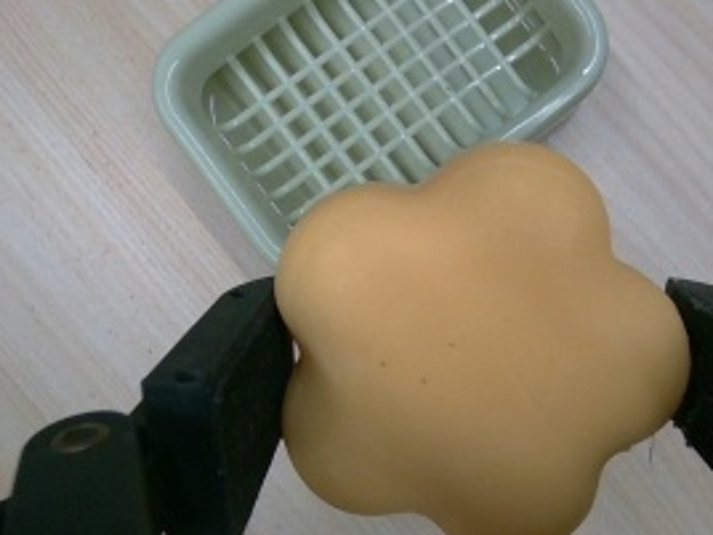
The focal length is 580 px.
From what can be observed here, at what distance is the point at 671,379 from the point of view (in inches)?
3.07

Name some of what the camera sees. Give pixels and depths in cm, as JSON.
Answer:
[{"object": "green soap dish", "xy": [387, 81], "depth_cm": 18.7}]

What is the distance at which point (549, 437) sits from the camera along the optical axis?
74 millimetres

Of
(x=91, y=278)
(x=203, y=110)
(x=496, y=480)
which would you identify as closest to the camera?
(x=496, y=480)

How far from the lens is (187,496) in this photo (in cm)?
7.2

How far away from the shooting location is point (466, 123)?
0.611 ft

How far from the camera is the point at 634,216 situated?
0.193 m

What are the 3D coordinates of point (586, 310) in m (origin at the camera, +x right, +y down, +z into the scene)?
(0.032, 0.006, 0.076)

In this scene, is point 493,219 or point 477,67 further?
point 477,67

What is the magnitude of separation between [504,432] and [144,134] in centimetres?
17.5

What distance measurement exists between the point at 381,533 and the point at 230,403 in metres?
0.145

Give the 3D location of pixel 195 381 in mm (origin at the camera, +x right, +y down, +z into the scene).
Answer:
(-18, 13, 68)

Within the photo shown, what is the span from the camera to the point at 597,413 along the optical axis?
75mm

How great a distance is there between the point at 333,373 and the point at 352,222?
0.068 feet

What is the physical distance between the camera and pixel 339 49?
18.8 centimetres

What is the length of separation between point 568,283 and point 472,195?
1.8 centimetres

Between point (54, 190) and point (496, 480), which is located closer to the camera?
point (496, 480)

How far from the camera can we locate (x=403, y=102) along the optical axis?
0.187 metres
